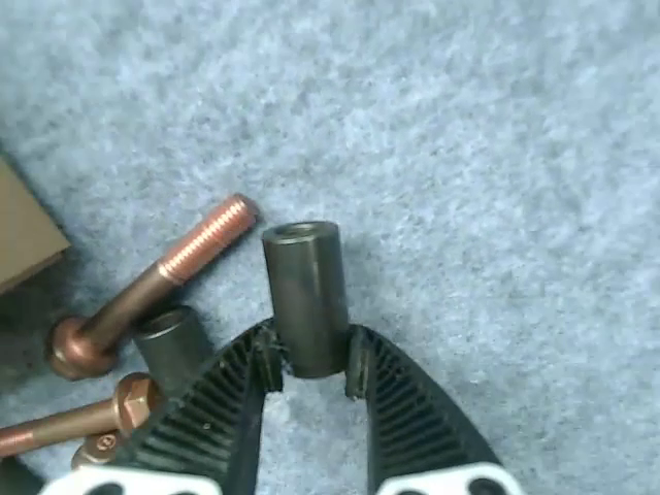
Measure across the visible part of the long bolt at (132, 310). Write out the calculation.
True span ≈ 7.0 cm
Edges: (54, 368), (255, 220)
Span in the image = √((255 - 54)² + (368 - 220)²) = 250 px
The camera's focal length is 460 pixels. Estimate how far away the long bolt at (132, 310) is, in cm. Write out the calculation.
Distance = focal length × true span / span in the image = 460 × 7.0 / 250 = 12.9 cm
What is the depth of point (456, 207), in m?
0.12
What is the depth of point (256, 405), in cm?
10.0
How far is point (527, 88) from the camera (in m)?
0.11
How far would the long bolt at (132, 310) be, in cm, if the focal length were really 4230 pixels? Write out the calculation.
Distance = focal length × true span / span in the image = 4230 × 7.0 / 250 = 118.4 cm
